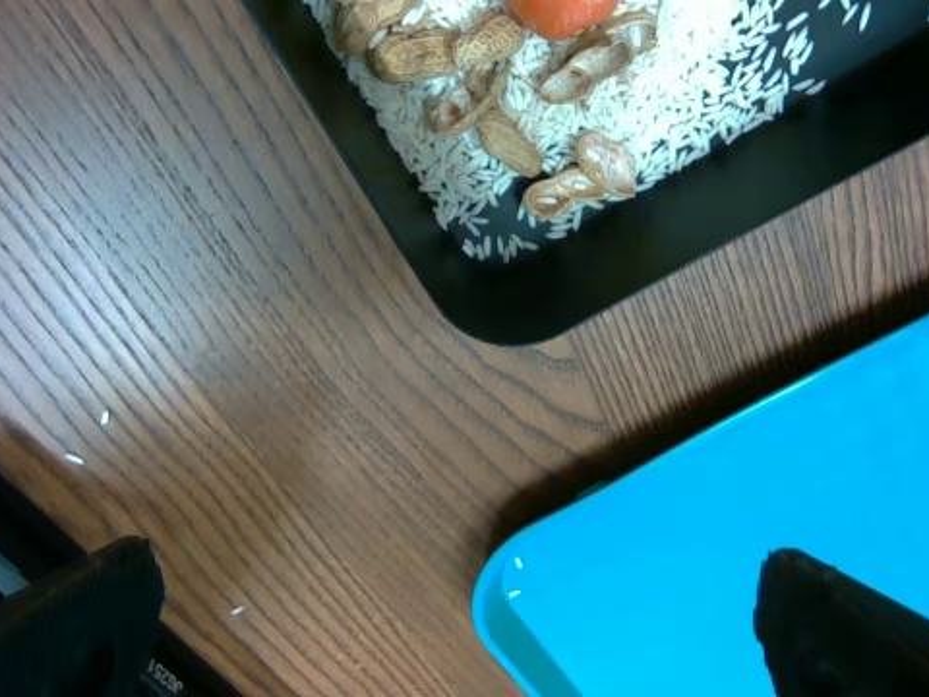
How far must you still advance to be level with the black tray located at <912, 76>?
Around 11.7 centimeters.
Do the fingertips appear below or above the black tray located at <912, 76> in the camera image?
Below.
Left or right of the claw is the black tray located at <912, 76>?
Right.
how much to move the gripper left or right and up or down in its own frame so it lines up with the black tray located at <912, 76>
Right: 12.5 centimeters; up: 6.5 centimeters.
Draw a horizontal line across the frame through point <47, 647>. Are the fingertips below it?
No.
